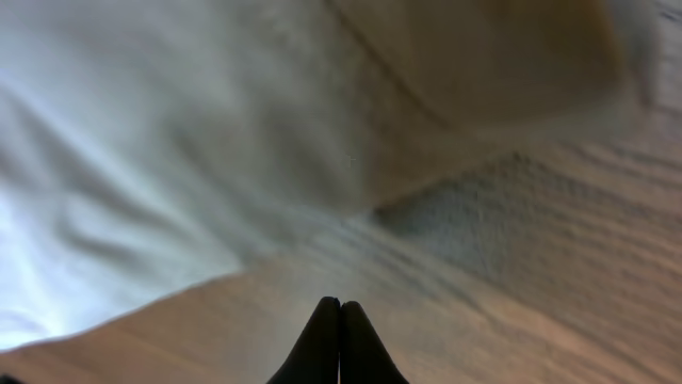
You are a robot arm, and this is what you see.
Seen from the camera, of the spot at pixel x=314, y=163 and the spot at pixel x=272, y=259 the further one is the spot at pixel x=272, y=259.
Between the spot at pixel x=238, y=158 and the spot at pixel x=571, y=64, the more distant from the lens is the spot at pixel x=238, y=158.
When the spot at pixel x=469, y=344 and the spot at pixel x=651, y=122 are compared by distance to the camera, the closer is the spot at pixel x=651, y=122.
The segment joining the spot at pixel x=571, y=64 and the spot at pixel x=322, y=277 has a length of 10.3 cm.
The estimated depth of the spot at pixel x=322, y=277 from the camera is 13.4 cm.
